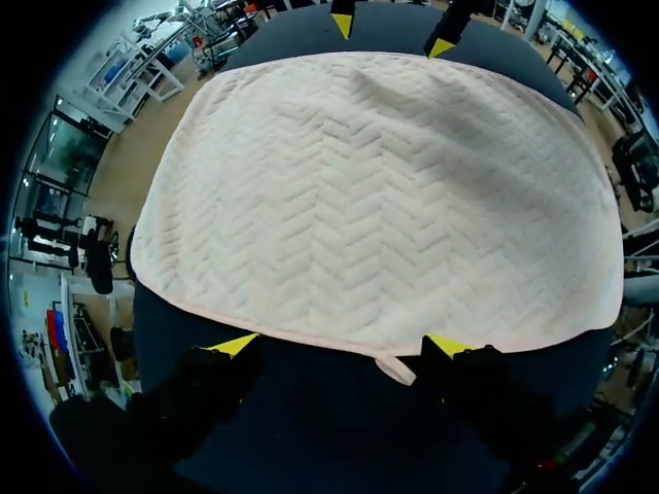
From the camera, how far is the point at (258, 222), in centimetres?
16.8 cm
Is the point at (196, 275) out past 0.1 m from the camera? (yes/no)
yes
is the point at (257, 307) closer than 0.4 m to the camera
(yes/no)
yes
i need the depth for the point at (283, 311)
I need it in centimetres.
15.5 cm
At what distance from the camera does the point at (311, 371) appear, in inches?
6.0 in
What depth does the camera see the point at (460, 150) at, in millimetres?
153 mm
